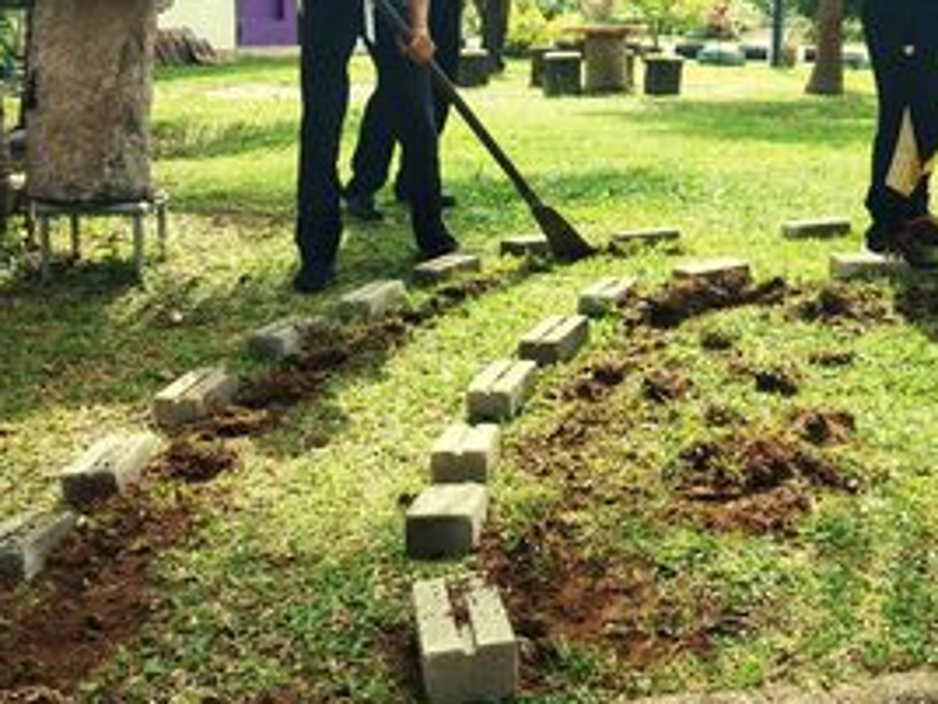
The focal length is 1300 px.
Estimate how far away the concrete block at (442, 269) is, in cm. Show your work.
Edges: (411, 276), (480, 259)
Physical size ≈ 30.3 cm
Size in pixels = √((480 − 411)² + (276 − 259)²) = 71 px
Depth = focal length × physical size / size in pixels = 1300 × 30.3 / 71 = 554.8 cm
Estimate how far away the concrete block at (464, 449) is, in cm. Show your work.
Edges: (429, 454), (498, 454)
Physical size ≈ 17.2 cm
Size in pixels = 498 − 429 = 69 px
Depth = focal length × physical size / size in pixels = 1300 × 17.2 / 69 = 324.1 cm
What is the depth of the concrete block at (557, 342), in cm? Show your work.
Edges: (516, 348), (589, 332)
Physical size ≈ 24.2 cm
Size in pixels = √((589 − 516)² + (348 − 332)²) = 75 px
Depth = focal length × physical size / size in pixels = 1300 × 24.2 / 75 = 419.5 cm
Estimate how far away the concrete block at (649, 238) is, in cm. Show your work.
Edges: (607, 243), (681, 236)
Physical size ≈ 35.2 cm
Size in pixels = √((681 − 607)² + (243 − 236)²) = 74 px
Depth = focal length × physical size / size in pixels = 1300 × 35.2 / 74 = 618.4 cm
